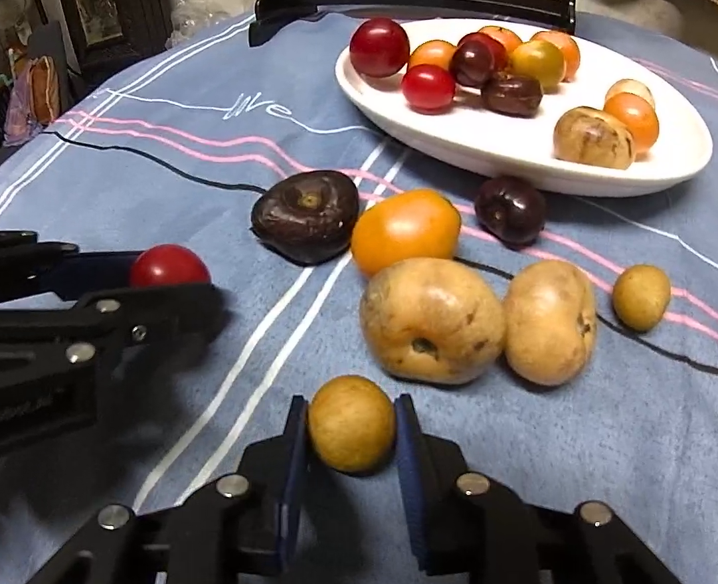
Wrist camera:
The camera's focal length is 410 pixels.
How far does the camera sit from the spot at pixel (681,225)? Roughly is fine. Say it as you would aloud. seventeen centimetres
How far does the camera sit from the spot at pixel (373,413)? Roughly is fine. Say it as you would aloud. eleven centimetres
How far does the camera sit from the spot at pixel (456,74)? Roughly is fine. Say it as you would aloud. twenty-two centimetres
